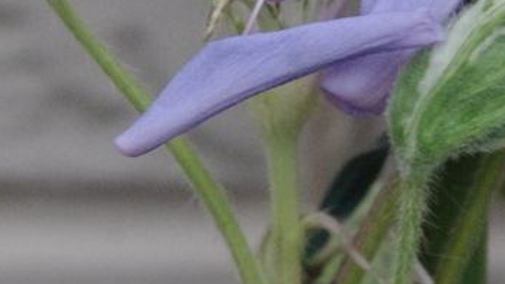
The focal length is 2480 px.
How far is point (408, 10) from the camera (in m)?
0.356
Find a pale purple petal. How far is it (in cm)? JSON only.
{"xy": [269, 67], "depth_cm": 34.1}
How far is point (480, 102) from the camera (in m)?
0.353
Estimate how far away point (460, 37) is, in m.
0.355
